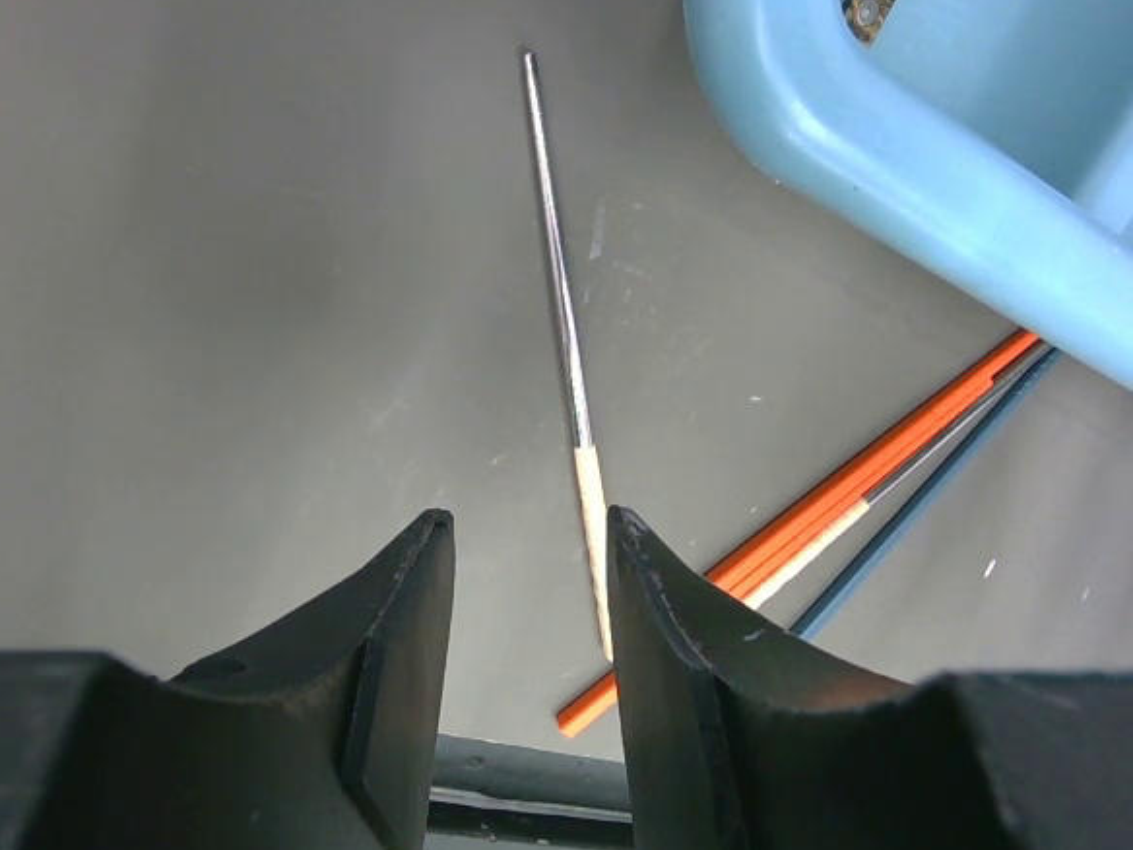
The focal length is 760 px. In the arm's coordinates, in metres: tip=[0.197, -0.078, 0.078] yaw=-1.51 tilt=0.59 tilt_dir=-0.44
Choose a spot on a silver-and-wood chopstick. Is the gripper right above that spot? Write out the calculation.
Silver-and-wood chopstick: at (567, 330)
Where the gripper would land: (455, 415)
Gap right in the image ≈ 0.031 m
Gap up in the image ≈ 0.022 m
Image right, in the arm's axes = (cos(yaw), sin(yaw)) = (cos(-1.51), sin(-1.51)) = (0.061, -0.998)
Image up, in the arm's axes = (-sin(yaw), cos(yaw)) = (0.998, 0.061)
Move = gap right * image right + gap up * image up = 0.031 * (0.061, -0.998) + 0.022 * (0.998, 0.061) = (0.024, -0.030) m
Goal = tip + move = (0.197, -0.078) + (0.024, -0.030) = (0.221, -0.108) m
Length of the move = sqrt(0.024^2 + (-0.030)^2) = 0.038 m
Lined up (within 0.02 m)? 0.038 >= 0.02, so no
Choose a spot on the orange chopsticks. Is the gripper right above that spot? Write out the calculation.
Orange chopsticks: at (862, 476)
Where the gripper would land: (455, 415)
Gap right in the image ≈ 0.136 m
Gap up in the image ≈ -0.034 m
Image right, in the arm's axes = (cos(yaw), sin(yaw)) = (cos(-1.51), sin(-1.51)) = (0.061, -0.998)
Image up, in the arm's axes = (-sin(yaw), cos(yaw)) = (0.998, 0.061)
Move = gap right * image right + gap up * image up = 0.136 * (0.061, -0.998) + (-0.034) * (0.998, 0.061) = (-0.026, -0.138) m
Goal = tip + move = (0.197, -0.078) + (-0.026, -0.138) = (0.171, -0.216) m
Length of the move = sqrt((-0.026)^2 + (-0.138)^2) = 0.140 m
Lined up (within 0.02 m)? 0.140 >= 0.02, so no
